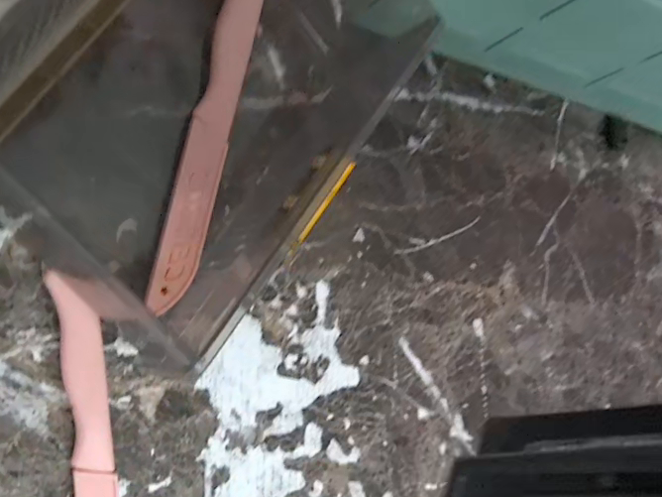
[request] If I drew a straight line from pixel [618, 331] to pixel [397, 374], how long would it be in cm?
[reply] About 18.7 cm.
[request] What's the z-distance of pixel [487, 412] from the camera in cm?
[reply] About 40.3 cm.
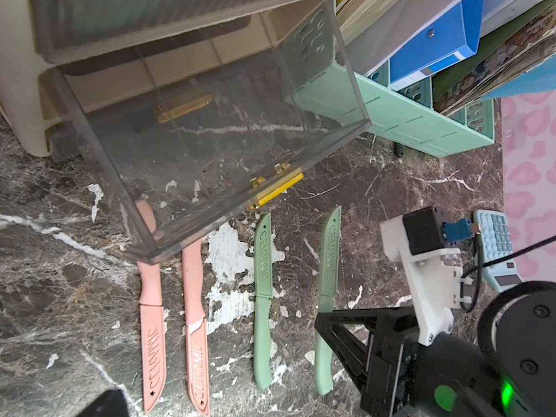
[request] If I drew a straight line from pixel [437, 224] to pixel [355, 368], how long would it be in cm?
[reply] About 12.5 cm.
[request] What's the z-distance of pixel [294, 234] from the camera in cm?
[reply] About 38.4 cm.
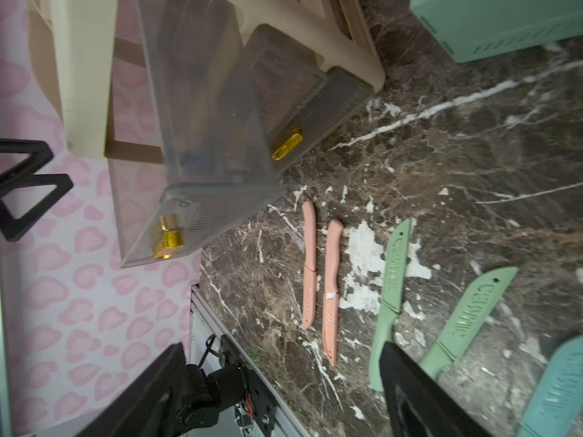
[request] If I drew a straight line from pixel [234, 300] to pixel [461, 357], how long would it be in cm?
[reply] About 40.5 cm.
[request] What's the z-distance of pixel [481, 268] from the camera in cm?
[reply] About 20.2 cm.
